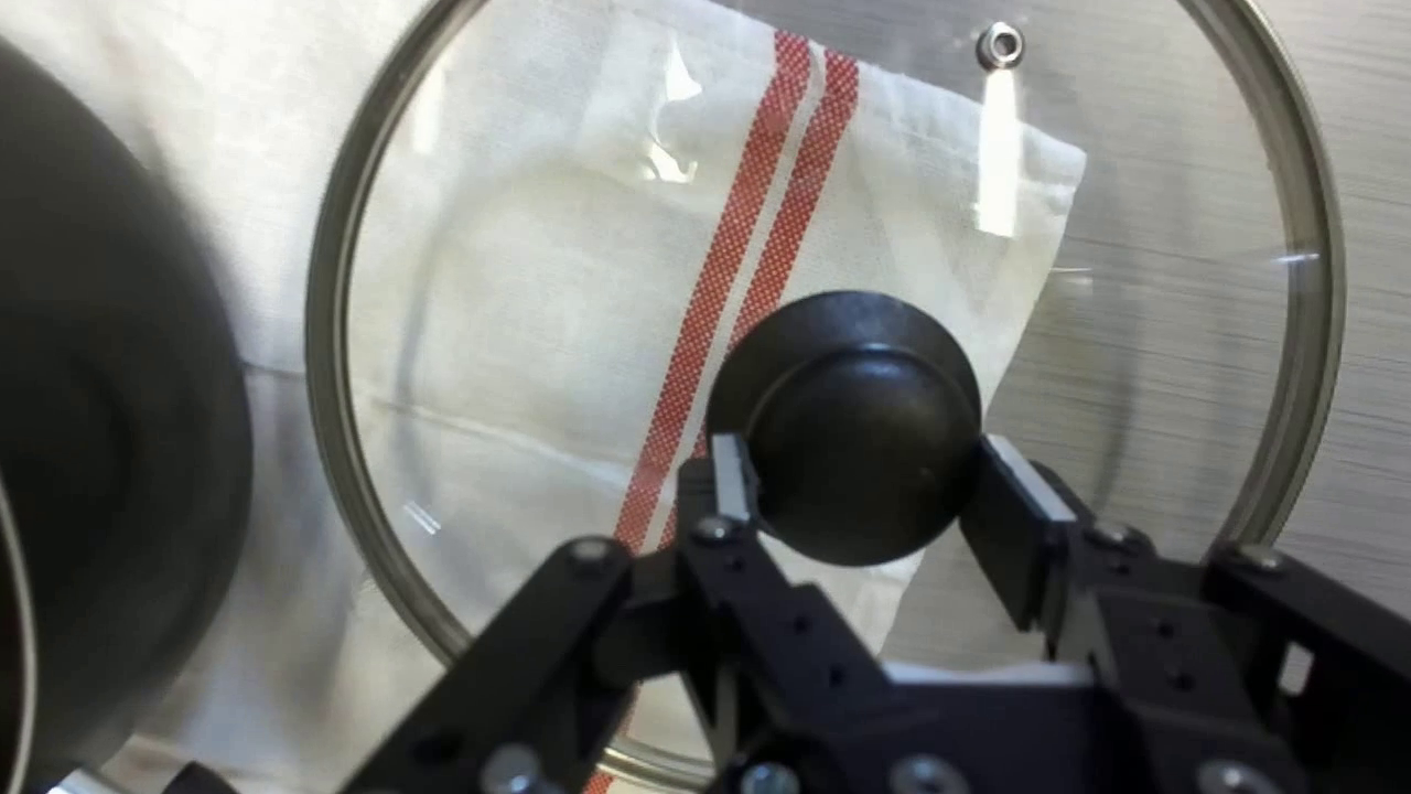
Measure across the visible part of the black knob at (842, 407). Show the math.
Actual span ≈ 5.6 cm
Opposite edges: (780, 309), (929, 542)
Apparent span = √((929 - 780)² + (542 - 309)²) = 277 px
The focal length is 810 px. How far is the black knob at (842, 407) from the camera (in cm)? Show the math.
Distance = focal length · actual span / apparent span = 810 · 5.6 / 277 = 16.4 cm
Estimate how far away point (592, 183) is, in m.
0.22
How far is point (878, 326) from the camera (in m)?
0.16
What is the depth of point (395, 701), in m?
0.26
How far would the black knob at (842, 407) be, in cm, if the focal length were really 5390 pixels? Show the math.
Distance = focal length · actual span / apparent span = 5390 · 5.6 / 277 = 109.0 cm
